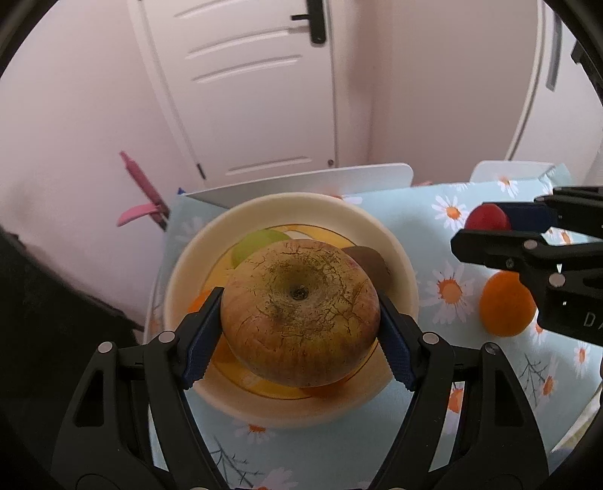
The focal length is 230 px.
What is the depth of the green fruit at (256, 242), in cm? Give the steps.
Physical span ≈ 4.1 cm
Endpoints: (231, 256), (278, 231)
Span in the image = √((278 - 231)² + (256 - 231)²) = 53 px
Depth = focal length × physical span / span in the image = 230 × 4.1 / 53 = 17.8 cm
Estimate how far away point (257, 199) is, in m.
0.223
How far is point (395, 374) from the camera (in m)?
0.070
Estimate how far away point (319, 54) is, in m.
0.772
